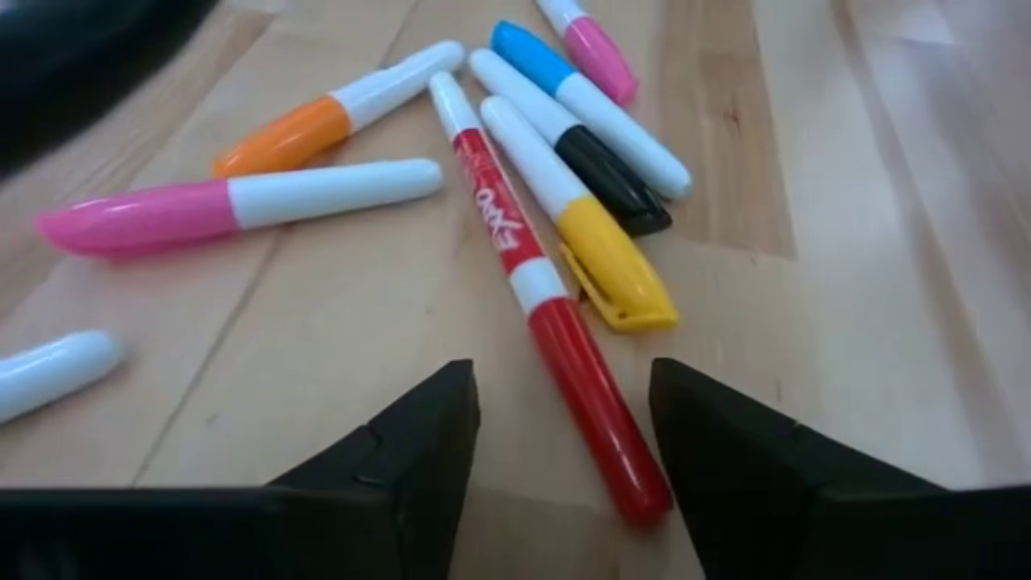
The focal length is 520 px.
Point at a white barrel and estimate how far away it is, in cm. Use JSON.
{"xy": [49, 371], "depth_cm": 9.5}
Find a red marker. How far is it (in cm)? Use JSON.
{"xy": [624, 459], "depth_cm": 9.5}
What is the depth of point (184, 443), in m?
0.10
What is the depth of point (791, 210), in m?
0.14
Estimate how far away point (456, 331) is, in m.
0.11
